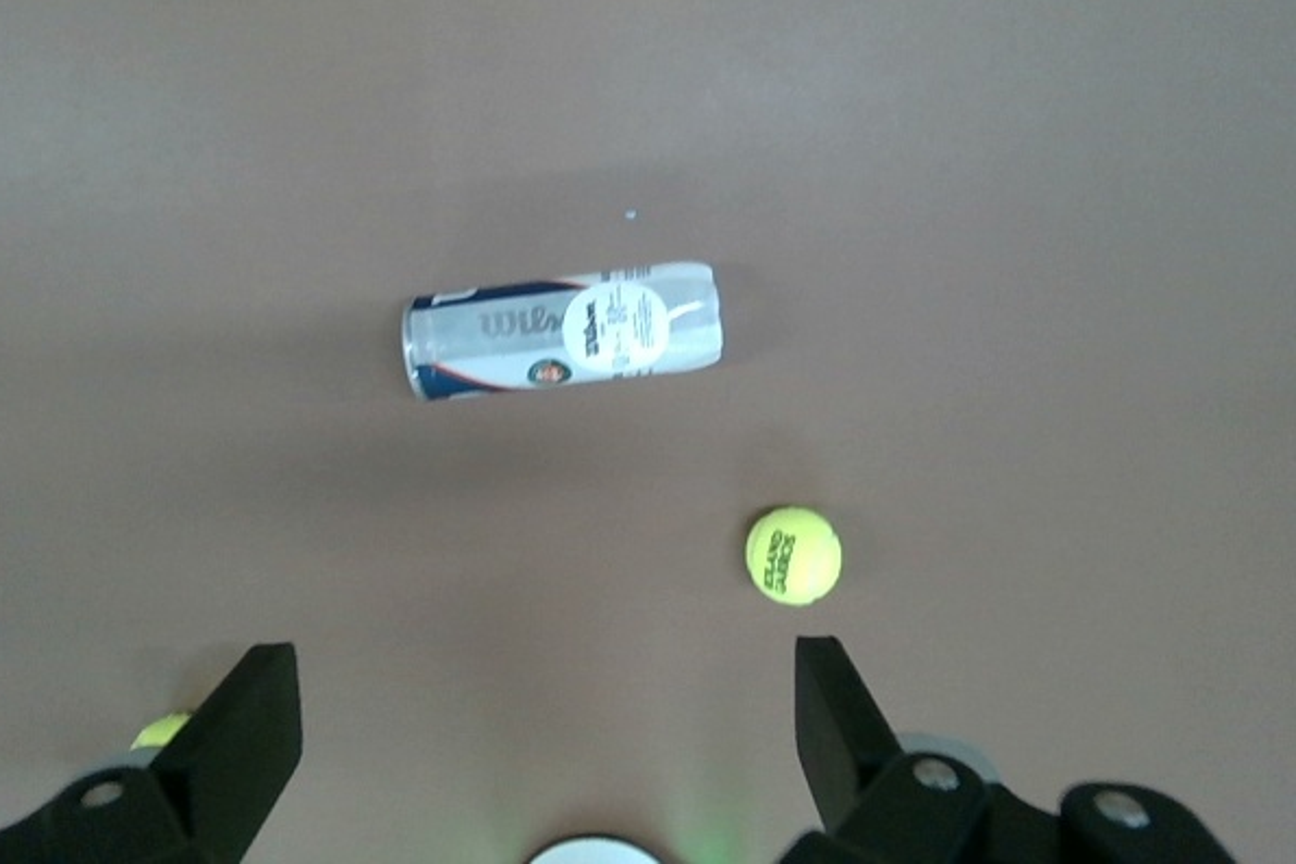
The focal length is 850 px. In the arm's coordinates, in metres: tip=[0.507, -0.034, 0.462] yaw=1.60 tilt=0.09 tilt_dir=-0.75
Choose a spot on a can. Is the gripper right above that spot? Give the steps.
Can: pixel (639, 321)
Where the gripper would land: (619, 328)
Gap right in the image ≈ 0.013 m
Gap up in the image ≈ 0.005 m
Image right, in the arm's axes = (cos(yaw), sin(yaw)) = (cos(1.60), sin(1.60)) = (-0.029, 1.000)
Image up, in the arm's axes = (-sin(yaw), cos(yaw)) = (-1.000, -0.029)
Move = gap right × image right + gap up × image up = 0.013 × (-0.029, 1.000) + 0.005 × (-1.000, -0.029) = (-0.005, 0.013) m
Target = tip + move = (0.507, -0.034) + (-0.005, 0.013) = (0.502, -0.021) m
Length of the move = √((-0.005)² + 0.013²) = 0.014 m
Lined up (within 0.02 m)? 0.014 < 0.02, so yes
